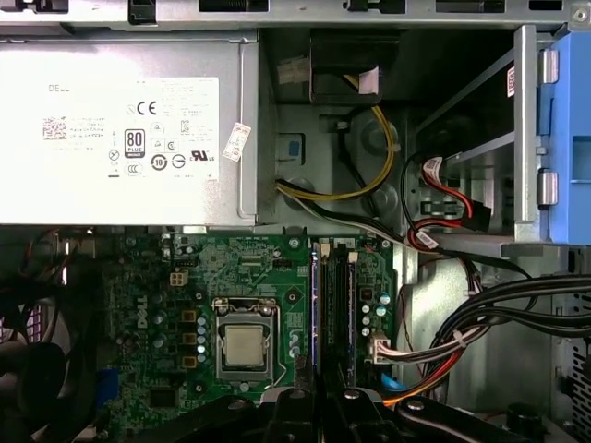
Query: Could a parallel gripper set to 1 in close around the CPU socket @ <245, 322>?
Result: No
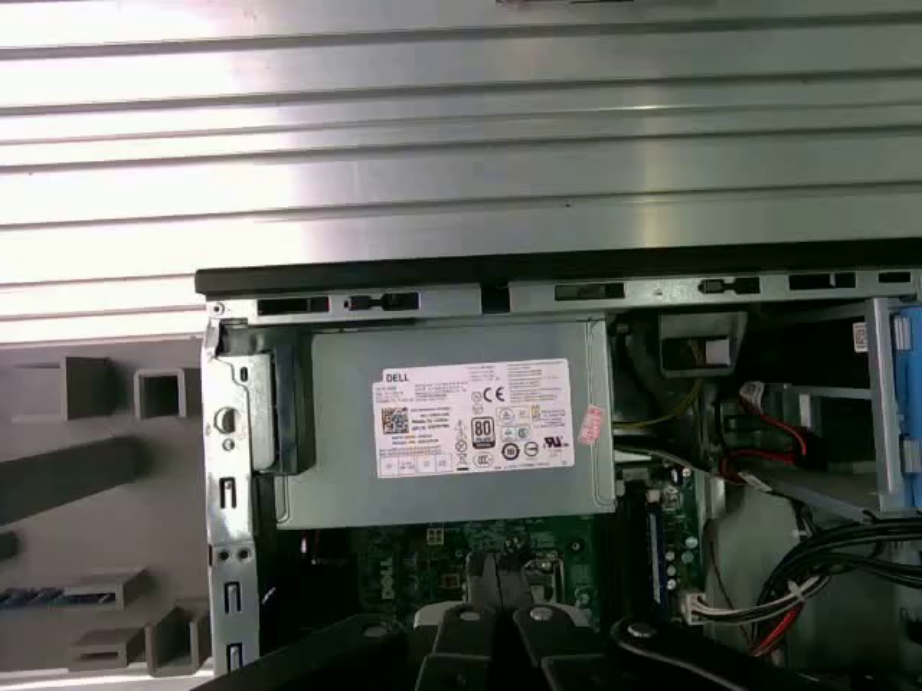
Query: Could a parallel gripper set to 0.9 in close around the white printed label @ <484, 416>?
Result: No
